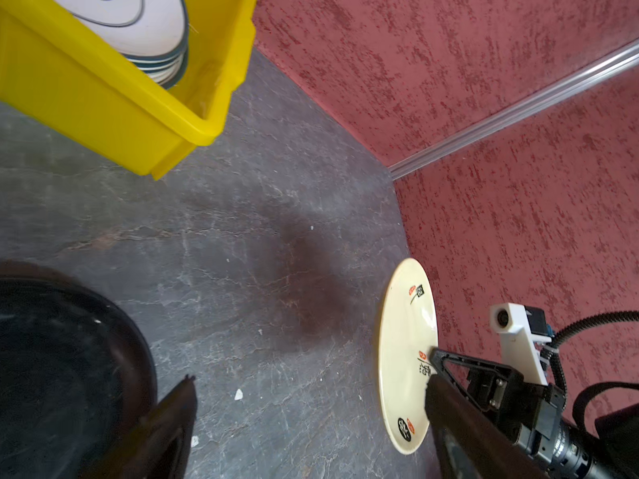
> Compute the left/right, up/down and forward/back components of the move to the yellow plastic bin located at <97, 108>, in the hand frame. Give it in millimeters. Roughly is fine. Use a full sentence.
I can touch the yellow plastic bin with my fingertips by moving 142mm to the left, 79mm up and 140mm forward.
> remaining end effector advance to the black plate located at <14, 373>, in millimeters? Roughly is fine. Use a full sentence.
The approach depth from the fingertips to the black plate located at <14, 373> is about 41mm.
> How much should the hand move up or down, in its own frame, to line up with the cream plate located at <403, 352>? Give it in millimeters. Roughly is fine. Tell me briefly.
It's 125mm down.
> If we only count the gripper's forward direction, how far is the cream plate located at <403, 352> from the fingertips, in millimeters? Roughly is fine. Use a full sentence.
Depth-wise, along the approach, the cream plate located at <403, 352> lies in front of the fingers by 127mm.
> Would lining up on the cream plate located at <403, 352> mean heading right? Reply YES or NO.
YES.
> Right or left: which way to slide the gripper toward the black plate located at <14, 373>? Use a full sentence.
With the gripper as reference, the black plate located at <14, 373> sits to the left.
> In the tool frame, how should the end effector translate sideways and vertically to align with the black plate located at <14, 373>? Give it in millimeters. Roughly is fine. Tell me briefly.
Move 162mm to the left and 41mm down.
